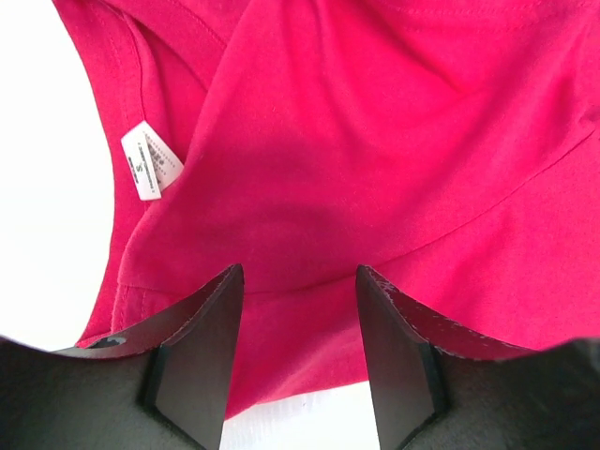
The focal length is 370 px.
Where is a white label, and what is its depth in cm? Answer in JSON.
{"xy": [147, 159], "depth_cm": 15.4}
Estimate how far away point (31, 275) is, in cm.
18.2
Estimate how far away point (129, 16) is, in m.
0.165
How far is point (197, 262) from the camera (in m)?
0.164
